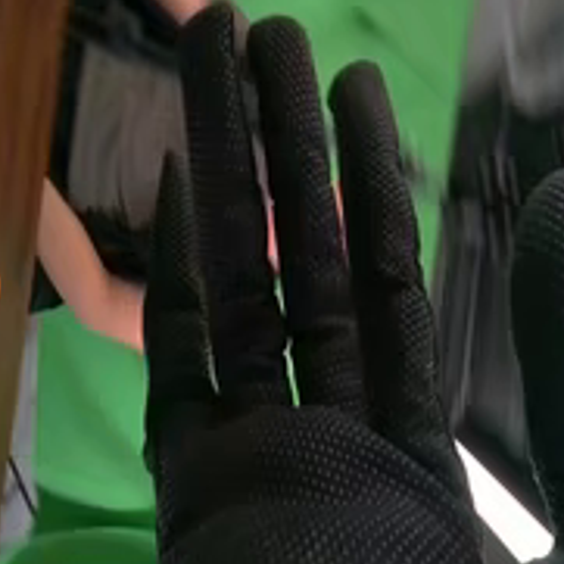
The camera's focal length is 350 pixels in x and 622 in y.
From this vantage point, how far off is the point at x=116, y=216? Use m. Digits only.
0.75
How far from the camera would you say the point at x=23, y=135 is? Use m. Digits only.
0.36
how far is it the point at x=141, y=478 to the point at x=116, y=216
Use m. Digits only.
0.80
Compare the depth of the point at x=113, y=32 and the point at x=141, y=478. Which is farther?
point at x=141, y=478
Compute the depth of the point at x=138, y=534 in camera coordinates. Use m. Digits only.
1.36
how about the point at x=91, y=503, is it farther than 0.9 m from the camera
yes
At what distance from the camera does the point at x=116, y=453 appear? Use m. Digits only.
1.34
